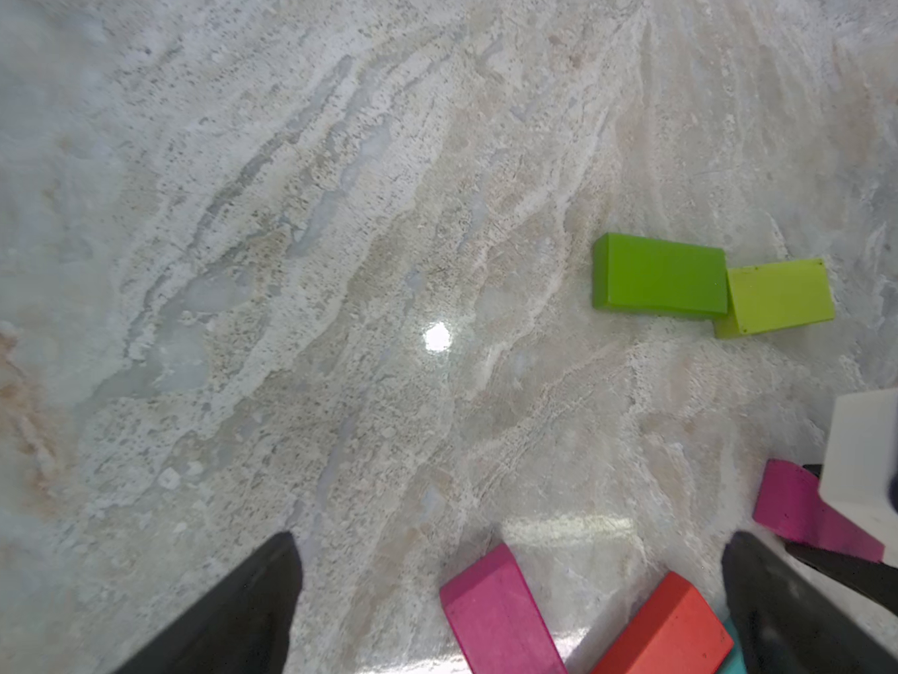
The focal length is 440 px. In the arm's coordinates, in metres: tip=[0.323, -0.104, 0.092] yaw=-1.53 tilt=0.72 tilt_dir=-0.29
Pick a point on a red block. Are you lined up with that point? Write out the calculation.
Red block: at (671, 647)
Spot straight below the gripper: (457, 480)
Offset right in the image ≈ 0.083 m
Offset up in the image ≈ -0.059 m
Image right, in the arm's axes = (cos(yaw), sin(yaw)) = (cos(-1.53), sin(-1.53)) = (0.041, -0.999)
Image up, in the arm's axes = (-sin(yaw), cos(yaw)) = (0.999, 0.041)
Move = offset right × image right + offset up × image up = 0.083 × (0.041, -0.999) + (-0.059) × (0.999, 0.041) = (-0.056, -0.085) m
Target = tip + move = (0.323, -0.104) + (-0.056, -0.085) = (0.267, -0.189) m
Length of the move = √((-0.056)² + (-0.085)²) = 0.102 m
Lined up (within 0.02 m)? 0.102 ≥ 0.02, so no
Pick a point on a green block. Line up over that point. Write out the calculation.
Green block: at (663, 278)
Spot straight below the gripper: (457, 480)
Offset right in the image ≈ 0.084 m
Offset up in the image ≈ 0.077 m
Image right, in the arm's axes = (cos(yaw), sin(yaw)) = (cos(-1.53), sin(-1.53)) = (0.041, -0.999)
Image up, in the arm's axes = (-sin(yaw), cos(yaw)) = (0.999, 0.041)
Move = offset right × image right + offset up × image up = 0.084 × (0.041, -0.999) + 0.077 × (0.999, 0.041) = (0.080, -0.081) m
Target = tip + move = (0.323, -0.104) + (0.080, -0.081) = (0.403, -0.185) m
Length of the move = √(0.080² + (-0.081)²) = 0.114 m
Lined up already (within 0.02 m)? 0.114 ≥ 0.02, so no
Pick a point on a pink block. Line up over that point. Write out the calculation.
Pink block: at (486, 600)
Spot straight below the gripper: (457, 480)
Offset right in the image ≈ 0.009 m
Offset up in the image ≈ -0.036 m
Image right, in the arm's axes = (cos(yaw), sin(yaw)) = (cos(-1.53), sin(-1.53)) = (0.041, -0.999)
Image up, in the arm's axes = (-sin(yaw), cos(yaw)) = (0.999, 0.041)
Move = offset right × image right + offset up × image up = 0.009 × (0.041, -0.999) + (-0.036) × (0.999, 0.041) = (-0.036, -0.010) m
Target = tip + move = (0.323, -0.104) + (-0.036, -0.010) = (0.287, -0.114) m
Length of the move = √((-0.036)² + (-0.010)²) = 0.037 m
Lined up already (within 0.02 m)? 0.037 ≥ 0.02, so no
